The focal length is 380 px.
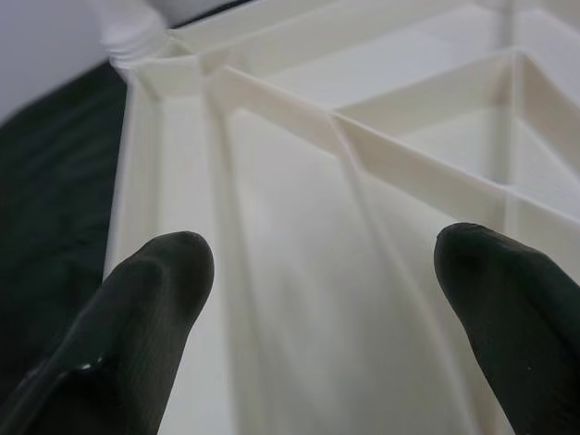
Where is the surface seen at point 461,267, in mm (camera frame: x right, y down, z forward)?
(41, 12, 89)

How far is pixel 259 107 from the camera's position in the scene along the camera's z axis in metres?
0.242

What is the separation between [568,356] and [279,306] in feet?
0.364

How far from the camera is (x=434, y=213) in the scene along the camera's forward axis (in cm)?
16.3

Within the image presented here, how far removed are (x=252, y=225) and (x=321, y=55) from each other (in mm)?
136

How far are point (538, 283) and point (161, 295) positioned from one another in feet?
0.221

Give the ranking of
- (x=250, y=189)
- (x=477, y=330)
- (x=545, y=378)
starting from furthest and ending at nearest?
(x=250, y=189)
(x=477, y=330)
(x=545, y=378)

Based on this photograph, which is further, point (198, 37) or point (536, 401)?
point (198, 37)

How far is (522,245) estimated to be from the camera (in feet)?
0.256

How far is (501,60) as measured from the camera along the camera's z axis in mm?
175

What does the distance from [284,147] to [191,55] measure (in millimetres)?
96

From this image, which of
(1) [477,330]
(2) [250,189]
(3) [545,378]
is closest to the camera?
(3) [545,378]

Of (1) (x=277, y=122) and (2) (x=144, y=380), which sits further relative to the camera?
(1) (x=277, y=122)

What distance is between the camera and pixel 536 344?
6.2cm

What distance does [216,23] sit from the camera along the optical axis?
0.827 ft

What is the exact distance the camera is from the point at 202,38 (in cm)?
25.2

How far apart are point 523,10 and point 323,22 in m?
0.118

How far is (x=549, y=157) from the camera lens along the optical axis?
16.6cm

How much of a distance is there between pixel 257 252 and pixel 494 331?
0.385ft

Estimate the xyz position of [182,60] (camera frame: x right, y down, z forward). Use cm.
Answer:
(-7.1, -10.4, 24.7)

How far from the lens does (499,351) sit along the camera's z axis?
0.073 m

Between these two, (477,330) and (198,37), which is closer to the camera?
(477,330)

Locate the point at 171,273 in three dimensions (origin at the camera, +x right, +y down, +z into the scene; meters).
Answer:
(-0.024, 0.012, 0.077)
